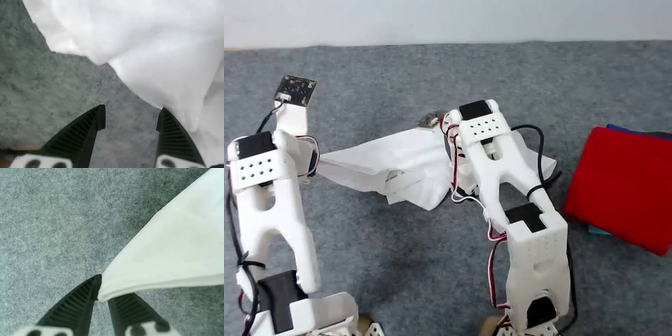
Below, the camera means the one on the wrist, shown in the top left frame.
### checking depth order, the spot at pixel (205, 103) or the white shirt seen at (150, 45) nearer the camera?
white shirt seen at (150, 45)

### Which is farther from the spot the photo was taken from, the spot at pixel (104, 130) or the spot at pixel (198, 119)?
spot at pixel (104, 130)

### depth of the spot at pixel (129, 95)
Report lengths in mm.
154

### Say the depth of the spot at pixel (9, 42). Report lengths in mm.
138

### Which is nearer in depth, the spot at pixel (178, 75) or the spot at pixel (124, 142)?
spot at pixel (178, 75)

